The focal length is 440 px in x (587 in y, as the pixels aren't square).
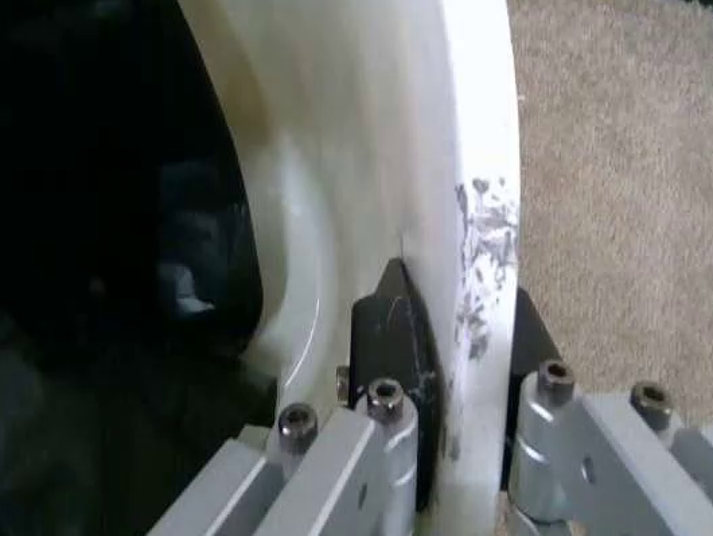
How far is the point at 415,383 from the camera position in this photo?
0.300 ft

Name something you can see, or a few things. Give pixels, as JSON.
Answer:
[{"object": "rim wall", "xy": [474, 156]}, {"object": "bag", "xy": [82, 224]}]

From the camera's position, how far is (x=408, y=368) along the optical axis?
3.72 inches

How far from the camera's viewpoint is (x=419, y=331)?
10.3 centimetres

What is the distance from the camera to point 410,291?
0.115m
